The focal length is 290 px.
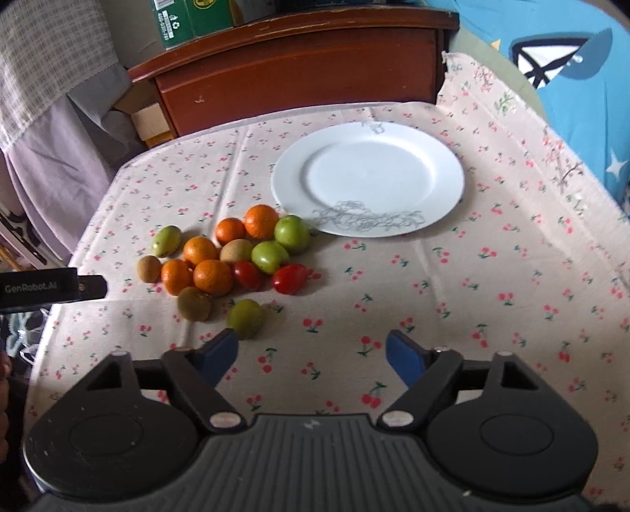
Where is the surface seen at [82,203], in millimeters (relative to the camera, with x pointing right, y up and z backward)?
(-531, 143, -515)

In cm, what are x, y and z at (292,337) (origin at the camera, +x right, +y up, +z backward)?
(-1.3, -5.2, -20.5)

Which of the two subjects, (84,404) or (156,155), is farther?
(156,155)

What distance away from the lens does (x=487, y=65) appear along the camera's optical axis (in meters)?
0.244

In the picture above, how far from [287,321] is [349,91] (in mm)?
360

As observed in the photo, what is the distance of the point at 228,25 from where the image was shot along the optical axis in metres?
0.279

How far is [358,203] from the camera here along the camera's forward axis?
27.5cm

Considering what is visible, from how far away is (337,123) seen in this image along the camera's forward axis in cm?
38.8

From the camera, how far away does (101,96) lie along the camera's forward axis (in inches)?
16.97

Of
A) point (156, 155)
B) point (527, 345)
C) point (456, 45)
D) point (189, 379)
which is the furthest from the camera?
point (156, 155)

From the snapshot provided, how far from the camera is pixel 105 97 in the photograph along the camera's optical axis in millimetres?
442

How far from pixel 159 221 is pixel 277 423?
329mm

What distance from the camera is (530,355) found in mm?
159

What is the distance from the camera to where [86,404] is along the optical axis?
0.050 m

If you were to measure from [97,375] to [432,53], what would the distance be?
0.498 meters

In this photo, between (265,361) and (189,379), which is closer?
(189,379)

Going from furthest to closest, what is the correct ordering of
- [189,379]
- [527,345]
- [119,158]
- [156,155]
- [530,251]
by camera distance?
[119,158] → [156,155] → [530,251] → [527,345] → [189,379]

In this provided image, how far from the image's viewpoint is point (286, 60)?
34.1 cm

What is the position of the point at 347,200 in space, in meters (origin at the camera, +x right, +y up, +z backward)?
(0.035, 0.063, -0.280)

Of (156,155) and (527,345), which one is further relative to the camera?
(156,155)

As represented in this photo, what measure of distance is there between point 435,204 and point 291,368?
189 mm

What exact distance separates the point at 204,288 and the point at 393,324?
147mm

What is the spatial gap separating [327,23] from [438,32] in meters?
0.166
